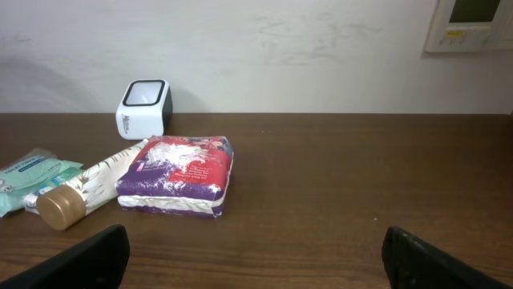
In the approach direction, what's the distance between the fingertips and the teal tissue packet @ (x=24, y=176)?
21.9 cm
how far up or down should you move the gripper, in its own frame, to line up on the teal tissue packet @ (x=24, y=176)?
down by 11.0 cm
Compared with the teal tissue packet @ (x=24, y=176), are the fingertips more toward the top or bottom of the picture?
bottom
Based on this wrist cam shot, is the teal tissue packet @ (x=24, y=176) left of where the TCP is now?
yes
